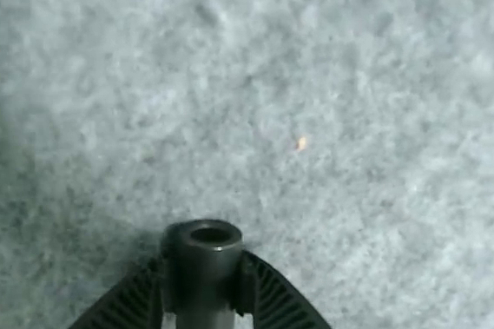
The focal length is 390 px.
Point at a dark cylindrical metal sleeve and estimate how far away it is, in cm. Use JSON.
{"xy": [207, 251], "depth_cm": 10.1}
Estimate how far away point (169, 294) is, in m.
0.109
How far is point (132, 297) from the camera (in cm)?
9.9
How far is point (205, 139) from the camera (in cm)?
9.4
